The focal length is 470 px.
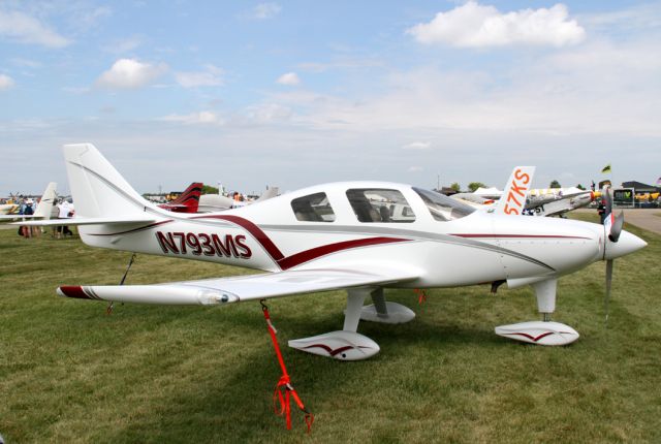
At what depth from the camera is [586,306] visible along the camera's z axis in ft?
25.9

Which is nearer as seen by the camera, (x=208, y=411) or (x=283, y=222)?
(x=208, y=411)

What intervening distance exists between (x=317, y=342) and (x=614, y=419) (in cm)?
300

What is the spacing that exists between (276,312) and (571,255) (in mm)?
4547

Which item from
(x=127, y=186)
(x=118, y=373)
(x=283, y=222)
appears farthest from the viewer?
(x=127, y=186)

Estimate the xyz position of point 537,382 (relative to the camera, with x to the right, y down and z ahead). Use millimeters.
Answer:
(2098, 1627, 4797)

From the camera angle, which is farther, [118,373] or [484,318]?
[484,318]

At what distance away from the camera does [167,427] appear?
4020mm

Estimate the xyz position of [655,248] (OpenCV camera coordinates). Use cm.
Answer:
(1073, 87, 1564)

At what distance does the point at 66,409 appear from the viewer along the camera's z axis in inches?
174

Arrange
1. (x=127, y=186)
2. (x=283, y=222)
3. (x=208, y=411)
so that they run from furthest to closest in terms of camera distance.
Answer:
(x=127, y=186) > (x=283, y=222) > (x=208, y=411)

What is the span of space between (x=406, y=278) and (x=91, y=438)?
343 centimetres

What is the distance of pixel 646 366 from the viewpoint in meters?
5.19

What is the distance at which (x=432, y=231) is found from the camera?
565 centimetres

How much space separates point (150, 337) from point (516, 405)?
15.6 feet

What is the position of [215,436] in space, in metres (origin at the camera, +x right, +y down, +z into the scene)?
(-0.94, 1.74, 3.85)

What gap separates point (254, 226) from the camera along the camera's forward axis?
21.0 feet

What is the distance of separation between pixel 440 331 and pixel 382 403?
247 centimetres

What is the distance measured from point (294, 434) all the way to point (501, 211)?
15.4 m

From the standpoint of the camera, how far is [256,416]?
4.20 meters

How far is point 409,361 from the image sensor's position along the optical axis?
5.43m

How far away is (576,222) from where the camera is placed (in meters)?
5.65

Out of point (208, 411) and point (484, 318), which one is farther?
point (484, 318)
